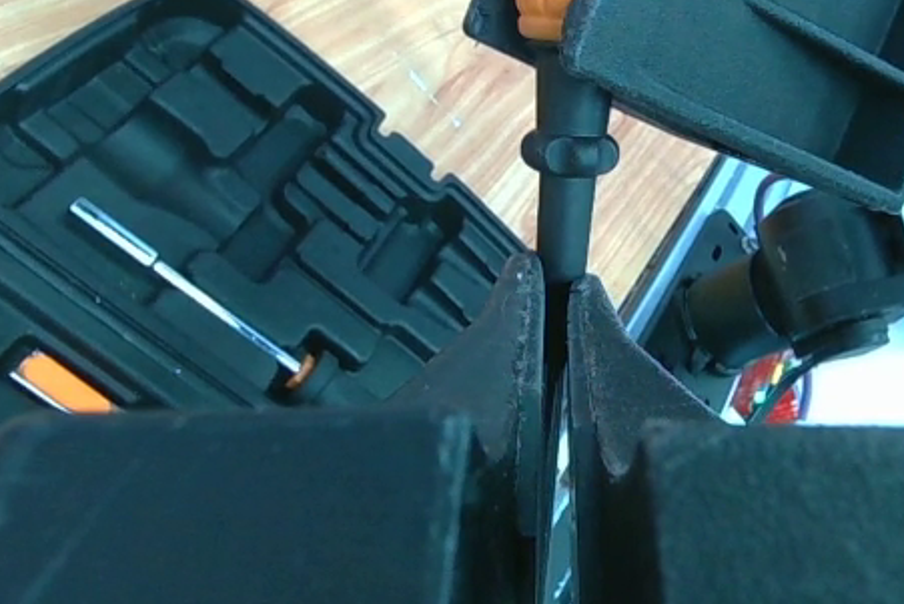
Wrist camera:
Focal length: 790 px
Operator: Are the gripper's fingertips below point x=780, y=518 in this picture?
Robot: No.
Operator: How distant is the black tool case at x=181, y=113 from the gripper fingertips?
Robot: The distance separating the black tool case at x=181, y=113 from the fingertips is 23.0 cm.
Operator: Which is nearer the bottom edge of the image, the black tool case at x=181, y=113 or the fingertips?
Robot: The fingertips are closer to the bottom edge than the black tool case at x=181, y=113.
